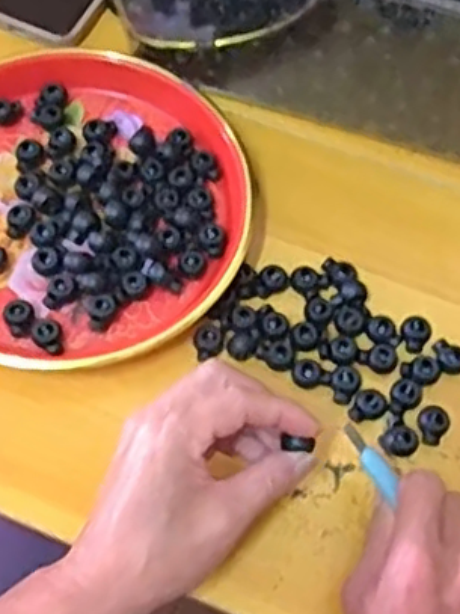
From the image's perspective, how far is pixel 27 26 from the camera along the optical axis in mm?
584

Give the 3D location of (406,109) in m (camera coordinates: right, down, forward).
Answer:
(0.109, -0.122, 0.532)

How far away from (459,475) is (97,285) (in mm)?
231

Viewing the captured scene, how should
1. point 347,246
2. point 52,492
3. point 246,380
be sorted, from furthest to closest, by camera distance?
point 347,246 → point 52,492 → point 246,380

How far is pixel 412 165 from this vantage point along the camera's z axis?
1.853 ft

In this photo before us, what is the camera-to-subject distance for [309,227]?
0.538m

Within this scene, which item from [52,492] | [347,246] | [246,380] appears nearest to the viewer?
[246,380]

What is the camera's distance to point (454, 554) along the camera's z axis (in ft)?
1.316

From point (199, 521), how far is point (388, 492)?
0.331ft

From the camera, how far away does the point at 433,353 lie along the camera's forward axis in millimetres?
500

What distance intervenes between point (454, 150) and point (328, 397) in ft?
0.621

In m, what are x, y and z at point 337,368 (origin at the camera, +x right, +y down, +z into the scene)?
(0.061, 0.035, 0.495)

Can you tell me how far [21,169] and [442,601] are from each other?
13.44 inches

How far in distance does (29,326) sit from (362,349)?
0.192 metres

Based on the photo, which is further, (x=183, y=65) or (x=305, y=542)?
(x=183, y=65)

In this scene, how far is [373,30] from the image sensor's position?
47.1cm

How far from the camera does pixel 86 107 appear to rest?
558 mm

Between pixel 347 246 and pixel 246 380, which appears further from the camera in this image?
pixel 347 246

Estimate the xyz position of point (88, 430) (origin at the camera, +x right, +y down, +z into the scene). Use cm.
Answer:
(-7.9, 6.9, 47.9)

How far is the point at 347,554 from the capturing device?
458mm

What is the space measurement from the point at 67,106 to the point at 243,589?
315mm

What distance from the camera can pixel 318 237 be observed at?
1.759 feet
